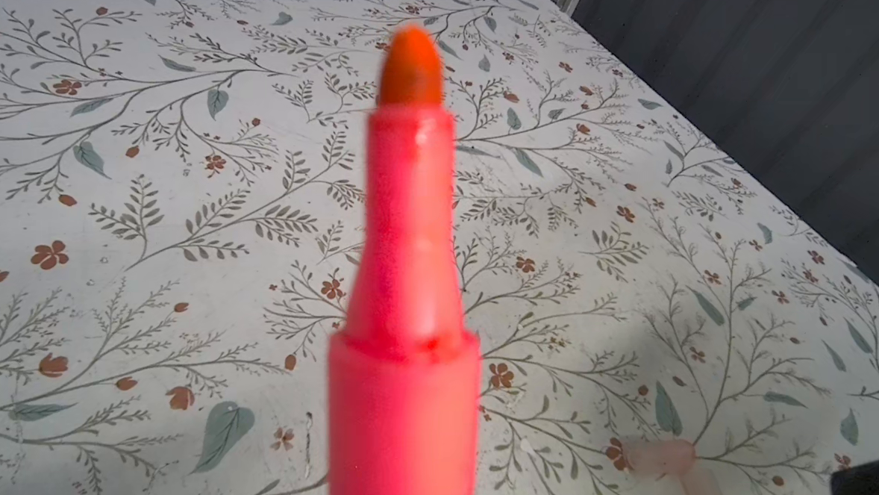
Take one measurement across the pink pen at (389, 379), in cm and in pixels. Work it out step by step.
True size: about 1.7 cm
Opposite edges: (328, 379), (481, 379)
Apparent size = 481 - 328 = 153 px
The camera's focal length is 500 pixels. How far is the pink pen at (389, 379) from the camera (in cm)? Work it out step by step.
Distance = focal length * true size / apparent size = 500 * 1.7 / 153 = 5.6 cm
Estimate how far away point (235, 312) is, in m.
0.263
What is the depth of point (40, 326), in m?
0.231
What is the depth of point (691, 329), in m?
0.351
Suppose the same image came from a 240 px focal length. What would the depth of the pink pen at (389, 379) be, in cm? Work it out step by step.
Distance = focal length * true size / apparent size = 240 * 1.7 / 153 = 2.7 cm
